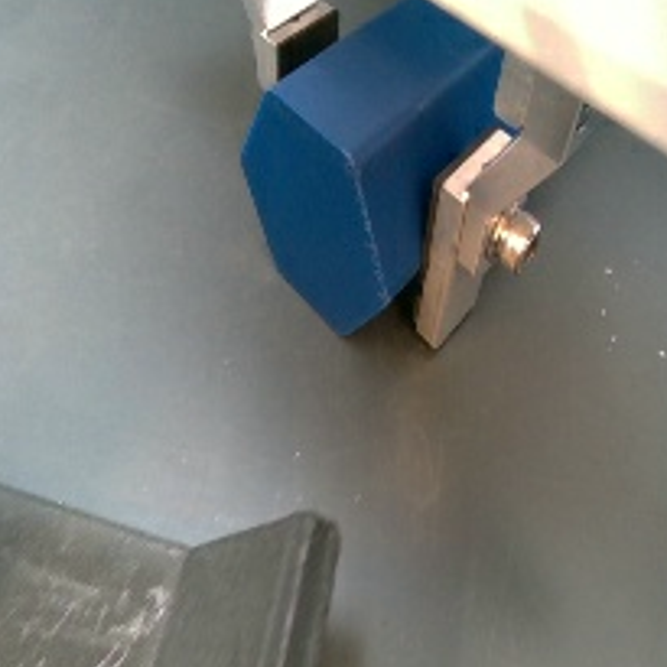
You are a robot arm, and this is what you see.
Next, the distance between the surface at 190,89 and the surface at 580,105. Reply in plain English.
Around 139 mm, point to point.
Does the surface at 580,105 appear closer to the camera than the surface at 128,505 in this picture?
Yep
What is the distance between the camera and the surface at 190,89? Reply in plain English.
About 185 mm.
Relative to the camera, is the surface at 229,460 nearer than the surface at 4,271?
Yep
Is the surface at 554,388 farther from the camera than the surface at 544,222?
Nope
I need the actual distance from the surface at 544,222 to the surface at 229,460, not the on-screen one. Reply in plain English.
Looks like 111 mm.
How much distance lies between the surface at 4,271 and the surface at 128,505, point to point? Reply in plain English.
Around 70 mm, point to point.
